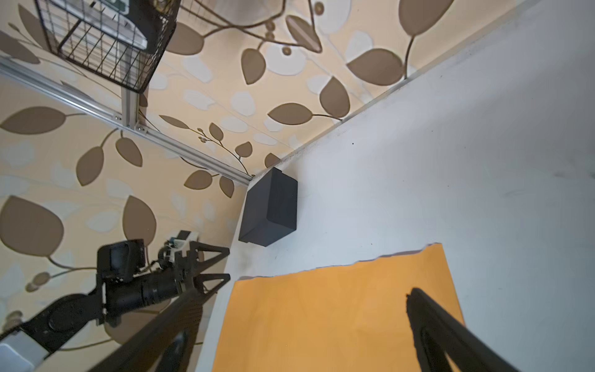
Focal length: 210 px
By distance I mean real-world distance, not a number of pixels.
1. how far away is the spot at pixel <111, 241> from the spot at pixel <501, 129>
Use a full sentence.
A straight line from the spot at pixel <501, 129> to the spot at pixel <111, 241> would be 873 mm long.
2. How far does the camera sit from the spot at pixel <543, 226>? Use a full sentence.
The scene depth at the spot at pixel <543, 226> is 174 mm.
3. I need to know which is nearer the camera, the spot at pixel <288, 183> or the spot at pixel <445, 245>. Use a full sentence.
Of the spot at pixel <288, 183> and the spot at pixel <445, 245>, the camera is closer to the spot at pixel <445, 245>.
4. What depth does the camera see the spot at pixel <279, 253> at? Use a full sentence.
The depth of the spot at pixel <279, 253> is 468 mm.
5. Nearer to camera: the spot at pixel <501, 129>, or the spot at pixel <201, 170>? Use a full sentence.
Checking the spot at pixel <501, 129> against the spot at pixel <201, 170>, the one with less depth is the spot at pixel <501, 129>.
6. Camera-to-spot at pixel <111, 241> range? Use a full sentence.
Along the camera's viewing axis, the spot at pixel <111, 241> is 591 mm out.
